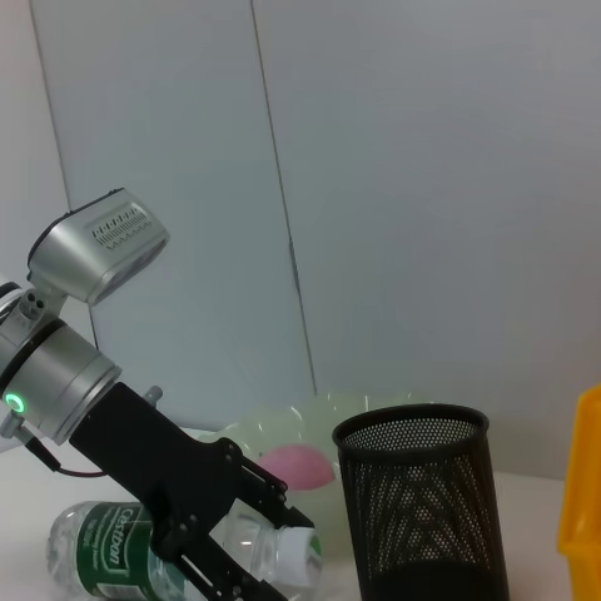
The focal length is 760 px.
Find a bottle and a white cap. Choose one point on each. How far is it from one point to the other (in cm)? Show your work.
Bottle: at (102, 557), depth ≈ 47.0 cm
White cap: at (299, 554), depth ≈ 43.3 cm
Offset across the image ≈ 11.9 cm
Depth offset = 47.0 − 43.3 = 3.7 cm
Total distance = √(offset across the image² + depth offset²) = √(11.9² + 3.7²) = 12.5 cm
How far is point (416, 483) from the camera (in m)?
0.374
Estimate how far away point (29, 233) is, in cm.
97.2
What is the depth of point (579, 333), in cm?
52.4
